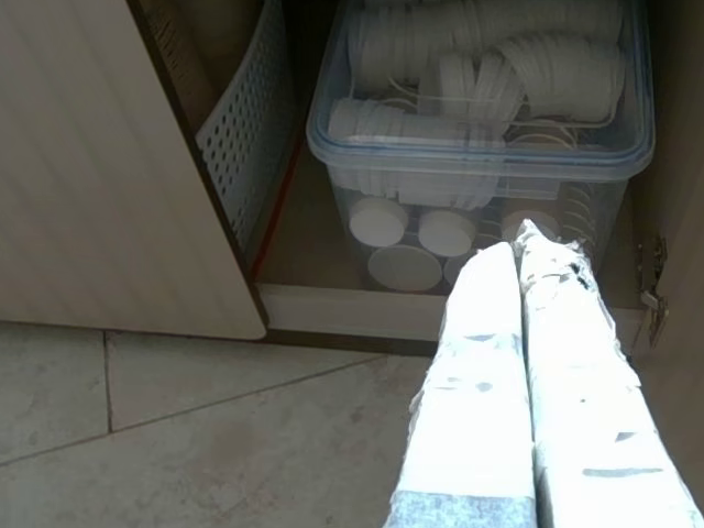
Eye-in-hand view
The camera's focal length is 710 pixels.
* **sensor-to-point at (101, 223) distance:** 69.1 centimetres.
* **sensor-to-white perforated basket at (248, 122) distance:** 79.0 centimetres.
* **sensor-to-point at (276, 20) distance:** 84.3 centimetres.
* **sensor-to-point at (219, 121) distance:** 71.2 centimetres.
* **sensor-to-point at (138, 186) distance:** 63.4 centimetres.
